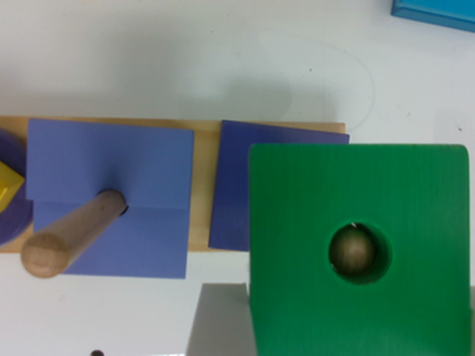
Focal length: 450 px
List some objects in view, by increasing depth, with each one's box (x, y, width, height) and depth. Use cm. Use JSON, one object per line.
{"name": "blue square block", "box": [27, 119, 166, 160], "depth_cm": 21.5}
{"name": "yellow block", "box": [0, 162, 24, 52], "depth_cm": 24.5}
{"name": "purple round block", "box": [0, 129, 33, 116], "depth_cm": 26.4}
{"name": "blue square block", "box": [209, 120, 140, 131], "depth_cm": 27.9}
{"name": "wooden peg board", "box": [0, 117, 346, 135], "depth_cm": 28.9}

